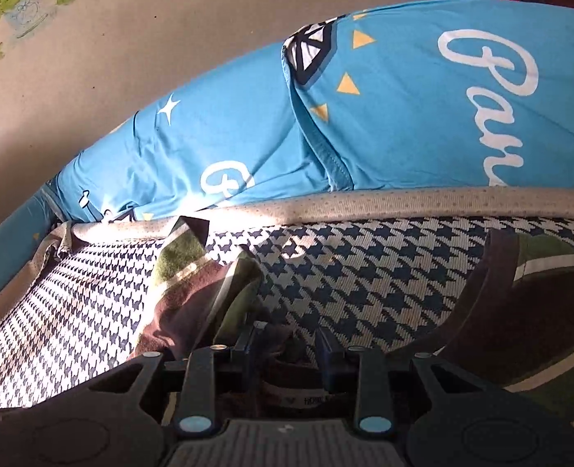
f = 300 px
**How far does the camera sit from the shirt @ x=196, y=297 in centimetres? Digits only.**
18.7

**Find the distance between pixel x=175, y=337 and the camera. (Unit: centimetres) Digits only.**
16.5

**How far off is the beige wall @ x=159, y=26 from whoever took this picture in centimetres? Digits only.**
69.9

